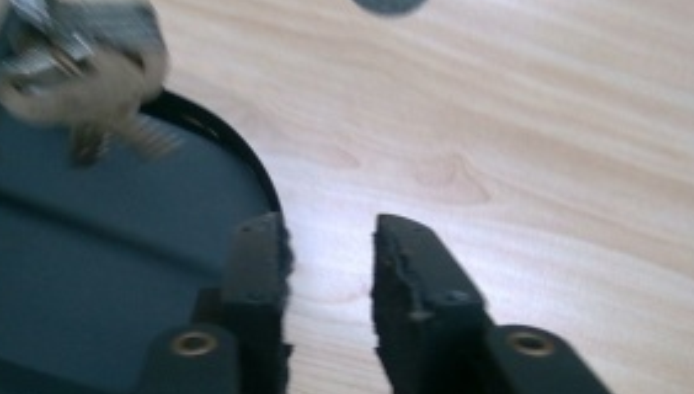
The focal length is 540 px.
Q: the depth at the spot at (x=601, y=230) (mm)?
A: The camera is 282 mm from the spot at (x=601, y=230).
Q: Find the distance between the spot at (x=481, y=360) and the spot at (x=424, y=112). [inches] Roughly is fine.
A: Around 9 in, point to point.
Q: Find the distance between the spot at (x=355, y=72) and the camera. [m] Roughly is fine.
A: Depth: 0.28 m.
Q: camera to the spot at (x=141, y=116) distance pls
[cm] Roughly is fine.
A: 25 cm or so.
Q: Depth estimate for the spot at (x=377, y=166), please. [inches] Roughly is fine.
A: 11 in, roughly.
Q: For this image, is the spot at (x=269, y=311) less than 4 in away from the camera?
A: yes
